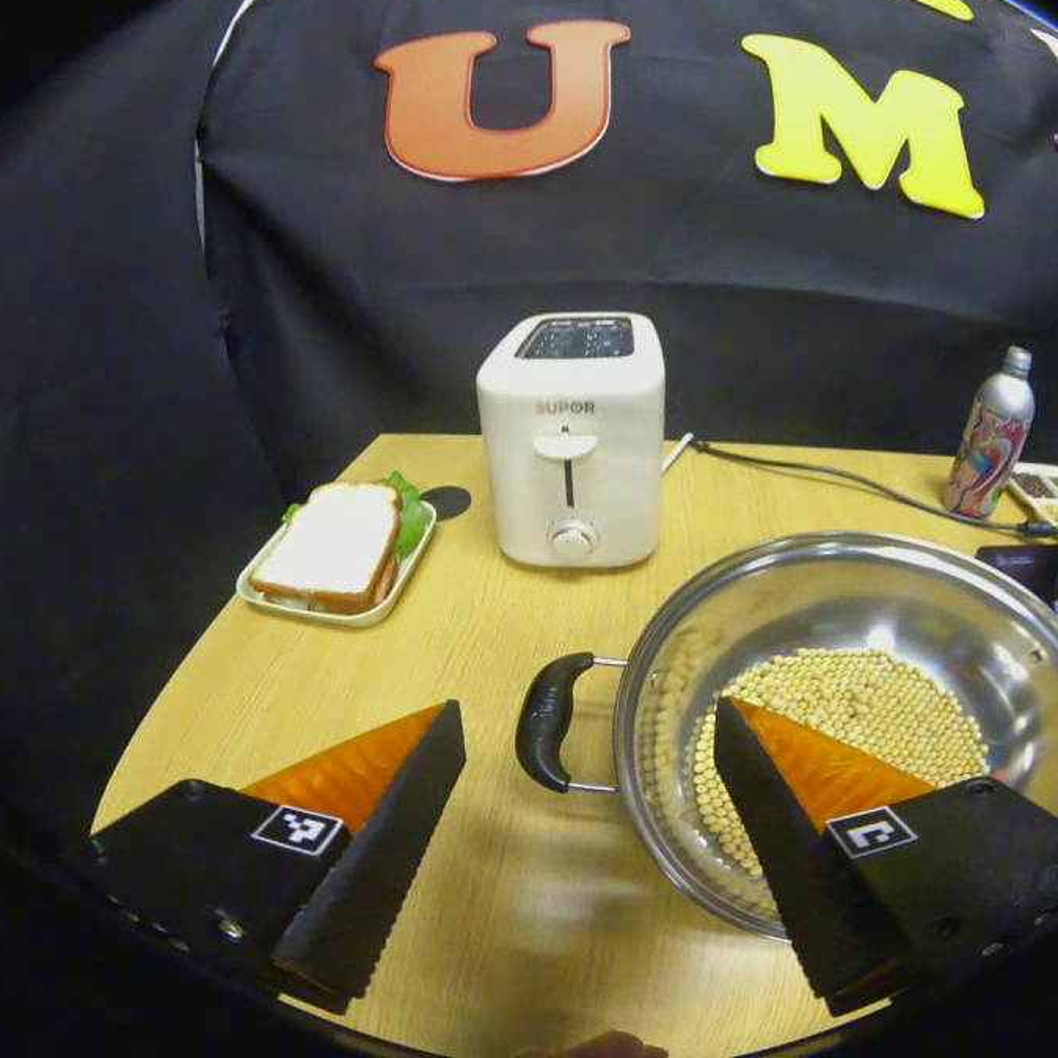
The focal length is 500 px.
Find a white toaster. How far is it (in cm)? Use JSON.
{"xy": [569, 380], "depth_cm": 28.5}
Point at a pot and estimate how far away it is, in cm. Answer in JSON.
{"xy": [820, 589], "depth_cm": 27.3}
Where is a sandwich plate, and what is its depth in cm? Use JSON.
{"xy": [248, 592], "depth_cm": 29.4}
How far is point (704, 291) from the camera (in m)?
0.54
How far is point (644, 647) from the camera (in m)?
0.22
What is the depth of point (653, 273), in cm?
53.1
